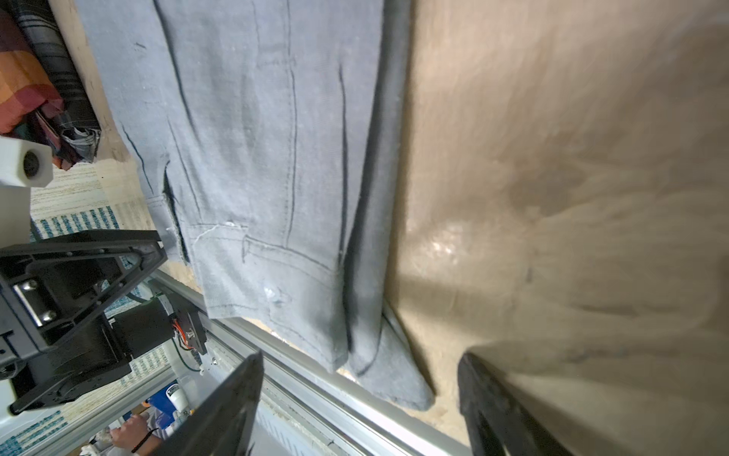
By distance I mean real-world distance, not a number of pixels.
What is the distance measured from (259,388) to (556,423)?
100mm

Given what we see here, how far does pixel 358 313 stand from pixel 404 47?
0.294 feet

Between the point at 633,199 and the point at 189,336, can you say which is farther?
the point at 189,336

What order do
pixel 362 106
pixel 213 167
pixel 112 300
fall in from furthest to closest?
pixel 112 300
pixel 213 167
pixel 362 106

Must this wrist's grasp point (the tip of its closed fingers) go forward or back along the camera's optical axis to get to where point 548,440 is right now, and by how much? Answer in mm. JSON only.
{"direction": "back", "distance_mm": 35}

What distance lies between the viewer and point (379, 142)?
8.0 cm

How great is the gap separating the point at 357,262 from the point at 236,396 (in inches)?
2.15

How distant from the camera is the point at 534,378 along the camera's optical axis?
8.0cm

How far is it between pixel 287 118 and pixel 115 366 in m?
0.41

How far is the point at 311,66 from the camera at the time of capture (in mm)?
81

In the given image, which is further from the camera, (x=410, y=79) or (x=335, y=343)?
(x=335, y=343)

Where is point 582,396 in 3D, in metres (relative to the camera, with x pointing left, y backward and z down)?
(-0.064, -0.073, 0.046)

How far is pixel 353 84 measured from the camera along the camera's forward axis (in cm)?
7.6

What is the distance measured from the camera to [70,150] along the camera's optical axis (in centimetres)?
37.8

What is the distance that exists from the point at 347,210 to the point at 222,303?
0.407 ft

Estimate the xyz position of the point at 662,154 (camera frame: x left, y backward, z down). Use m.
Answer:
(-0.060, -0.050, -0.013)

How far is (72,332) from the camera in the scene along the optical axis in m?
0.17

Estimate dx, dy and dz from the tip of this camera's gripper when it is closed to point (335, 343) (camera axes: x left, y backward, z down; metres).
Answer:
(0.010, -0.019, -0.002)

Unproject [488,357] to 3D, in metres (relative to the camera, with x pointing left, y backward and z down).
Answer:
(-0.044, -0.088, 0.043)

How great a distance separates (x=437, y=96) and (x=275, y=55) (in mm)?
57

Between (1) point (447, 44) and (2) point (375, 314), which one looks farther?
(2) point (375, 314)

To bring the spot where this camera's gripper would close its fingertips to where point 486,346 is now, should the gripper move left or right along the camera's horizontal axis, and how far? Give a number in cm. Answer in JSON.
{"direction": "right", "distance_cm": 4.4}

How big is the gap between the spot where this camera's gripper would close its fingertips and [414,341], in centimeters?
2.7

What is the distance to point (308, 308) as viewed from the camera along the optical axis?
0.378 feet

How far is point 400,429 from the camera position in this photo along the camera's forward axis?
0.438 ft

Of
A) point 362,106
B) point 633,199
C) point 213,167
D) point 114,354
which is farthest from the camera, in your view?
point 114,354

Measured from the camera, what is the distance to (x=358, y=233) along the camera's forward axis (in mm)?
95
